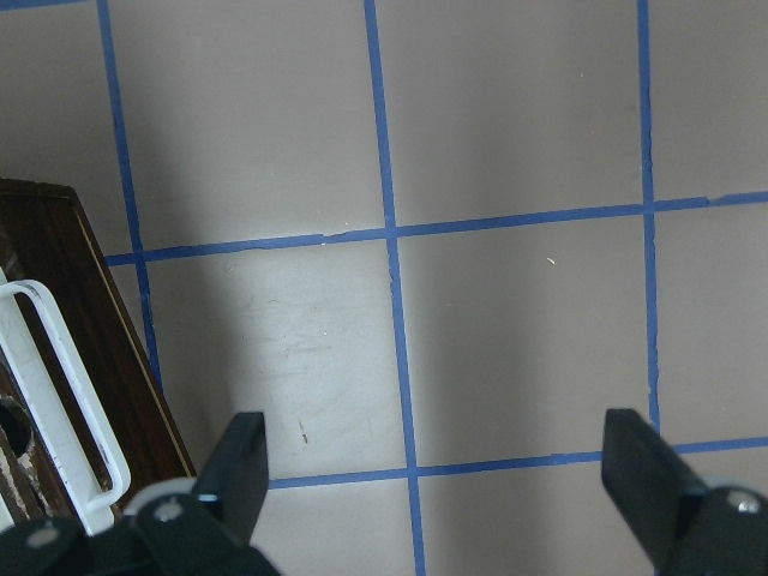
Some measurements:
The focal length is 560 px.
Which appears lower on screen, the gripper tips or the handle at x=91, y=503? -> In the image, the handle at x=91, y=503 appears lower than the gripper tips.
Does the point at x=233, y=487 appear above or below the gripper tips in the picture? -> In the picture, the point at x=233, y=487 is below the gripper tips.
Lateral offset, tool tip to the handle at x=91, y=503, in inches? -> It comes to 8.7 in left.
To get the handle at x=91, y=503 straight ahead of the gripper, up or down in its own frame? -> You'd move down.
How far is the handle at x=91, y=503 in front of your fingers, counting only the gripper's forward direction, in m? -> 0.187 m from the fingertips.
